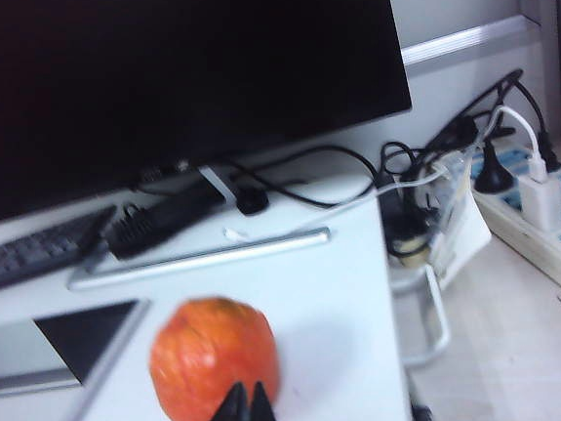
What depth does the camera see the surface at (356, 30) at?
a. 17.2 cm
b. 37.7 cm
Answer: b. 37.7 cm
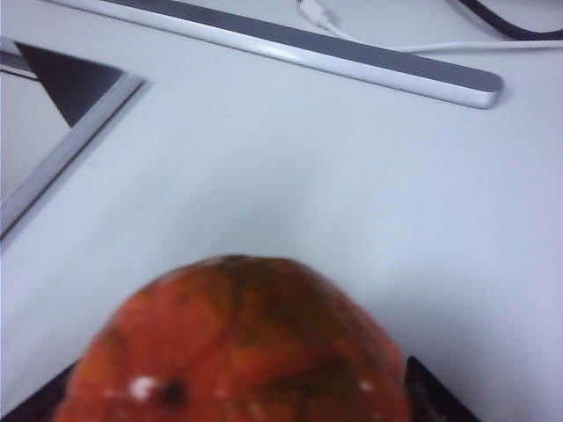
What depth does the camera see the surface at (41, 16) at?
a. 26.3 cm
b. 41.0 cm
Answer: a. 26.3 cm
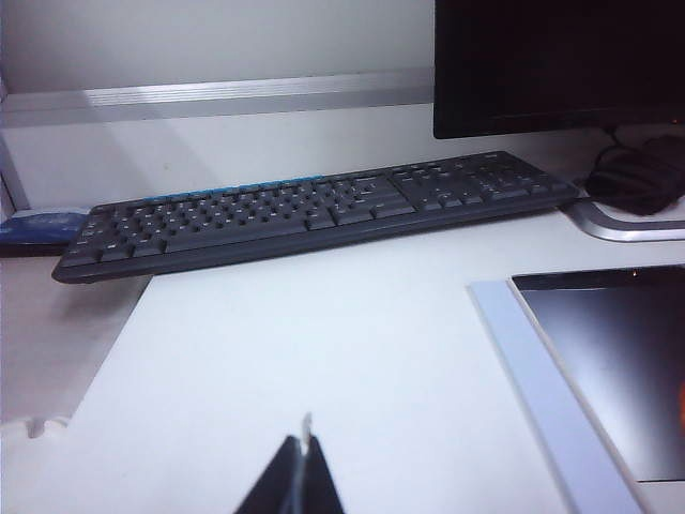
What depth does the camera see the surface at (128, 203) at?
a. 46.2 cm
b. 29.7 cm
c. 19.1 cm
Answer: a. 46.2 cm
